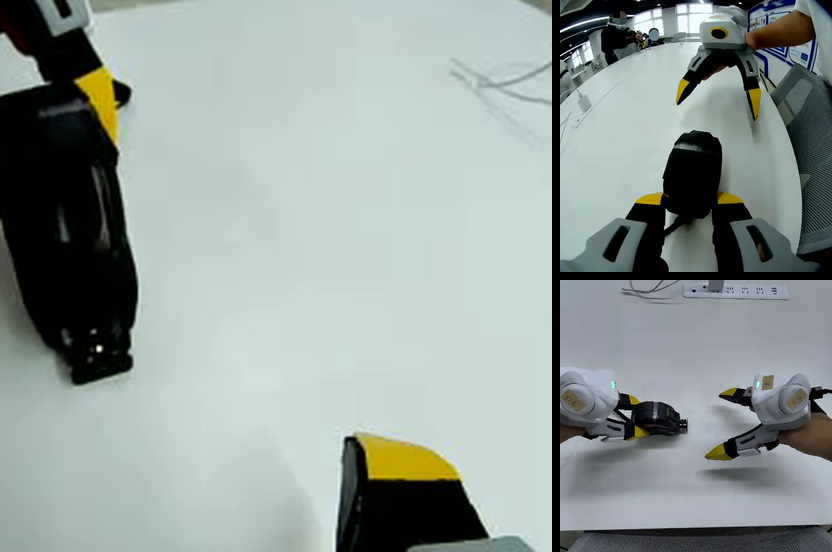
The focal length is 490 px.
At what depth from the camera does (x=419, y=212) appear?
262 mm

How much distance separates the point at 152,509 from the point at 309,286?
11.7 cm

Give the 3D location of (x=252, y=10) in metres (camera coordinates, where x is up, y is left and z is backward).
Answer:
(0.290, 0.010, -0.488)

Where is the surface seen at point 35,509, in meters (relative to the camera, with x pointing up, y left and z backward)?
(-0.082, 0.072, -0.137)

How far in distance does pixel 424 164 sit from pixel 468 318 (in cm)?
11.8

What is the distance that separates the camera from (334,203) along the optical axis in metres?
0.26

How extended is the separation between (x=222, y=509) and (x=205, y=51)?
0.37 metres

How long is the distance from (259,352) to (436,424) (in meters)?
0.08

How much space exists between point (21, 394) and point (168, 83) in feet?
0.89

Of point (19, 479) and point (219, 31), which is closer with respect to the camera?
point (19, 479)

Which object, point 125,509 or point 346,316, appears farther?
point 346,316

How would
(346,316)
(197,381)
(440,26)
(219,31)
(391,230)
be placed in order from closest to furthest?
(197,381) → (346,316) → (391,230) → (219,31) → (440,26)

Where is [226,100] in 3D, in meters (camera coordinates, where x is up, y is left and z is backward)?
(0.126, 0.032, -0.336)

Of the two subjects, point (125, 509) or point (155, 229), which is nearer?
point (125, 509)

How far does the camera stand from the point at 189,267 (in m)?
0.23

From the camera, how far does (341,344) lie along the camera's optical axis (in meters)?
0.20

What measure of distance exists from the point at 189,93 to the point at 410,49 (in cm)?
24.0

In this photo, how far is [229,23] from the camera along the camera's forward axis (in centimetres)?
45.2

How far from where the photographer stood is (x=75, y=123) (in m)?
0.16

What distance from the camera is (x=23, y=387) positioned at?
0.17 meters

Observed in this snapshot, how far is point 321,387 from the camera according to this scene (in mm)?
187

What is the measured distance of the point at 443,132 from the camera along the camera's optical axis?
324 mm

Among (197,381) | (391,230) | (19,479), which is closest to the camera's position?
(19,479)
